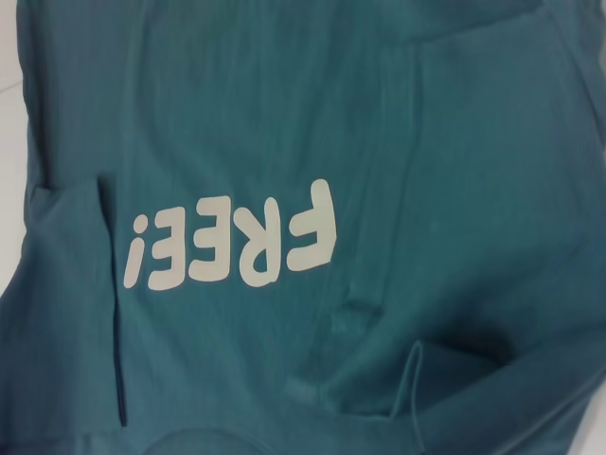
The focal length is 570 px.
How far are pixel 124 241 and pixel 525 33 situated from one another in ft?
0.937

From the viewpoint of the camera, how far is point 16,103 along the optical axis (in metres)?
0.540

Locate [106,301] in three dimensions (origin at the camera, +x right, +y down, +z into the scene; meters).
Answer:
(-0.141, 0.050, 0.403)

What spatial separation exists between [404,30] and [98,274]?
268 millimetres

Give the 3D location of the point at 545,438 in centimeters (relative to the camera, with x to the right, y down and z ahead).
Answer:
(9.5, 8.3, 23.1)

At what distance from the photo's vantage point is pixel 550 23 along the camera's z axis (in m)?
0.252

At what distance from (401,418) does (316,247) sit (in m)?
0.096

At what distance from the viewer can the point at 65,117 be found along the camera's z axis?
1.573 feet

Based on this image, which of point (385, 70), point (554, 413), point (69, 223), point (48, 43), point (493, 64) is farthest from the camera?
point (48, 43)

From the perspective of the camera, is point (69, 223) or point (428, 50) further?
point (69, 223)

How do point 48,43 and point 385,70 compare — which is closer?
point 385,70

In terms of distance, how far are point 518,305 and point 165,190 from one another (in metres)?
0.246

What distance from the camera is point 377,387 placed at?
0.268m

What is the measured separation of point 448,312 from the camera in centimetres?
25.2

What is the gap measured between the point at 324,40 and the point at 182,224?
5.74 inches

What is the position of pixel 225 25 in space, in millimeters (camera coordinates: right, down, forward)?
(-55, -136, 383)

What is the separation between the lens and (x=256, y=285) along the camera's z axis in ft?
1.075

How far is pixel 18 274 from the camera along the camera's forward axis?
46.6 centimetres

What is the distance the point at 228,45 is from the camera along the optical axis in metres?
0.378

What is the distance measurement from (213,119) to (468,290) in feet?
0.674

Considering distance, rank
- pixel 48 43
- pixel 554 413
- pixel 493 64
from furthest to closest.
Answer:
pixel 48 43
pixel 493 64
pixel 554 413

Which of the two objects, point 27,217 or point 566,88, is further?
point 27,217

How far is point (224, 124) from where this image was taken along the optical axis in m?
0.367
